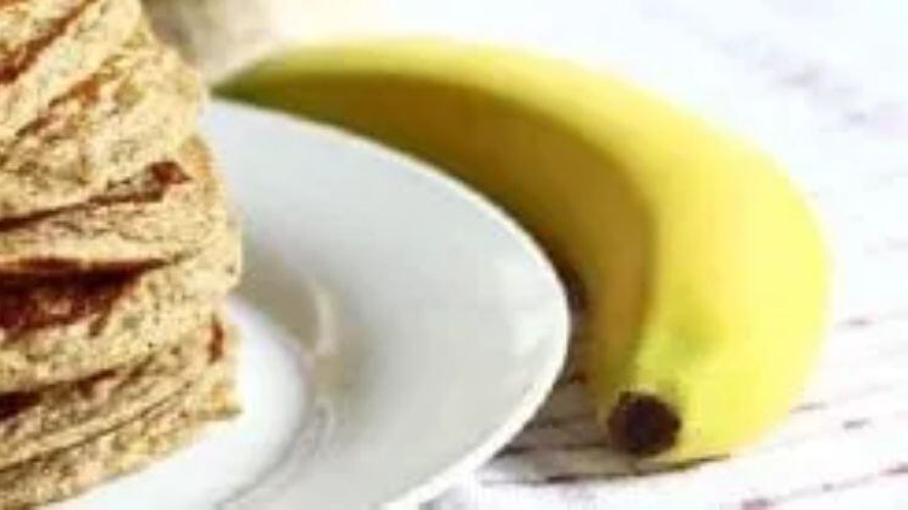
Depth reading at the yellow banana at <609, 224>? 73.3 cm.
